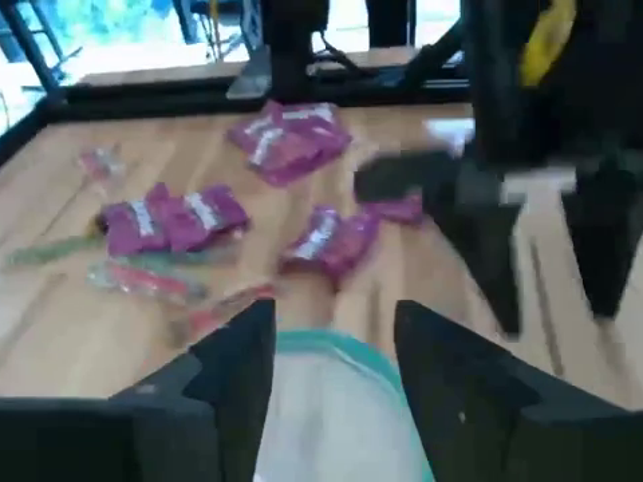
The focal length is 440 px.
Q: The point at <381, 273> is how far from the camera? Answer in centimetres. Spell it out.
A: Thirty-three centimetres
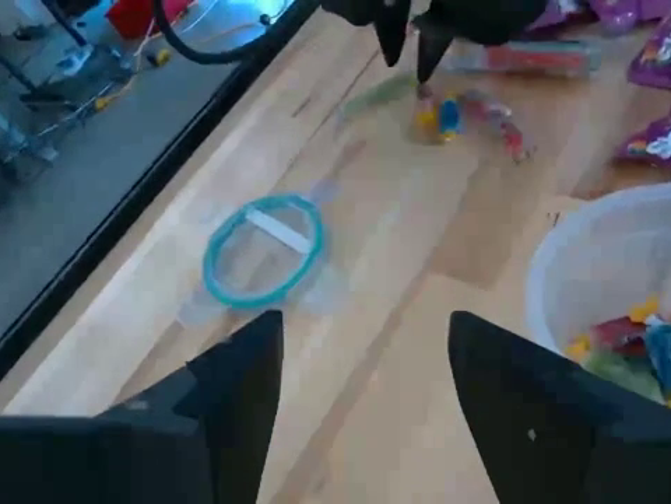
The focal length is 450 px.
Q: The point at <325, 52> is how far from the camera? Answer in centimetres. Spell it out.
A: Fifty centimetres
